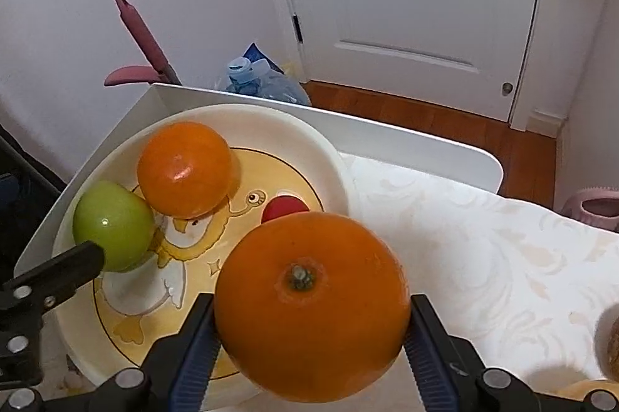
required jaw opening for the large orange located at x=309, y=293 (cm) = 5.3
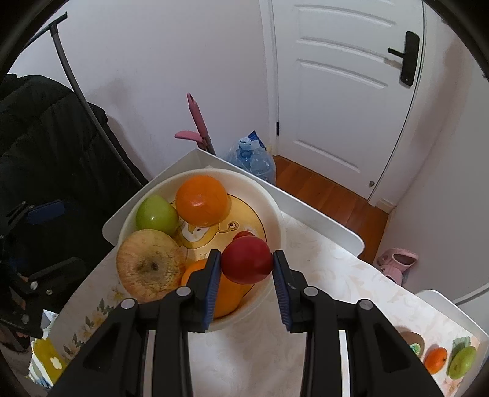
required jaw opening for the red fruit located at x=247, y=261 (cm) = 3.1
